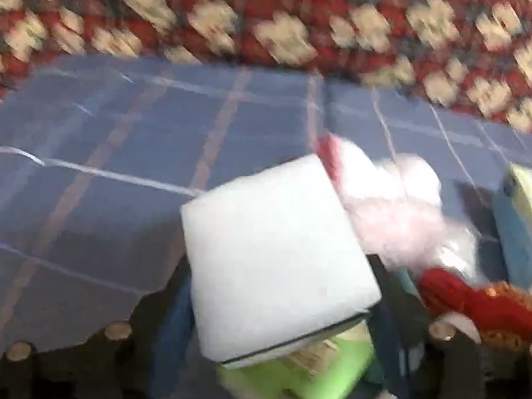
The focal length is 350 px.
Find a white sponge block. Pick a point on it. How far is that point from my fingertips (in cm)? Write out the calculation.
Where the fingertips would meet: pixel (279, 265), depth ≈ 13.1 cm
White sponge block: pixel (282, 272), depth ≈ 9.8 cm
Ahead = object depth − fingertip depth = 9.8 − 13.1 = -3.3 cm
Right of the fingertips ≈ 0.1 cm
Down from the fingertips ≈ -0.6 cm
Straight-line distance = √(ahead² + right² + down²) = √((-3.3)² + 0.1² + (-0.6)²) = 3.4 cm
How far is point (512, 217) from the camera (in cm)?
24.9
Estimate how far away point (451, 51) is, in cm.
44.0
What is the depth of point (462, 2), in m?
0.389
